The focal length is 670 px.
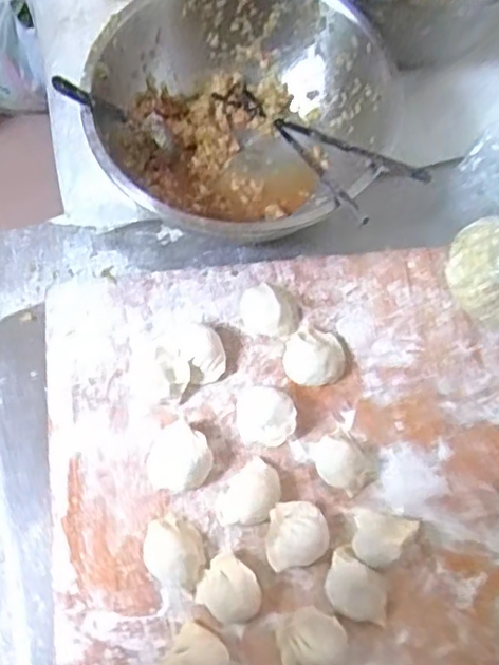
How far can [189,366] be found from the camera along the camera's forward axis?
521mm

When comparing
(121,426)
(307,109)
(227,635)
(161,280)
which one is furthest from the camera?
(307,109)

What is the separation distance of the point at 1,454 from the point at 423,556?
13.03 inches

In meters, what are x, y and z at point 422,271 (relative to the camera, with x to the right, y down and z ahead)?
(0.145, -0.050, 0.589)

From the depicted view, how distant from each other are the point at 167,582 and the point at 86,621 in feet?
0.208

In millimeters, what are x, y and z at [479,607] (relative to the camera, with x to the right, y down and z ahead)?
(163, 196, 478)

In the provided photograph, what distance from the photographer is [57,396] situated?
1.695 feet

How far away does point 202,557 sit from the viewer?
1.570 feet

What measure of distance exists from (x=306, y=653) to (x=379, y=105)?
1.425 ft

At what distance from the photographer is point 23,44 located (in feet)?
3.393

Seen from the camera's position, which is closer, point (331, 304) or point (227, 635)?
point (227, 635)

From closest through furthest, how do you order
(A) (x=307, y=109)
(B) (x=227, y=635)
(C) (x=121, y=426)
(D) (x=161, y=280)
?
(B) (x=227, y=635) → (C) (x=121, y=426) → (D) (x=161, y=280) → (A) (x=307, y=109)

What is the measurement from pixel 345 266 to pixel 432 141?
0.573 feet

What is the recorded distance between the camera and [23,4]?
1.065 m

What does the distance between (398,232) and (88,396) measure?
1.074ft

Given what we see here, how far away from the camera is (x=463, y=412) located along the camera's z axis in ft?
1.766

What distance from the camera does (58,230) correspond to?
604mm

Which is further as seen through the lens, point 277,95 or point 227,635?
point 277,95

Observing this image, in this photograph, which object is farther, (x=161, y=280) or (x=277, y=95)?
(x=277, y=95)

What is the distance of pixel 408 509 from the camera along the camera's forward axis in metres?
0.505

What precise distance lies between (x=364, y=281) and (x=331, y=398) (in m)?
0.110

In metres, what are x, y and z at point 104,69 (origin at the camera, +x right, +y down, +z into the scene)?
(-0.123, -0.220, 0.568)

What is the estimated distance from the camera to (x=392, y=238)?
64.9 centimetres
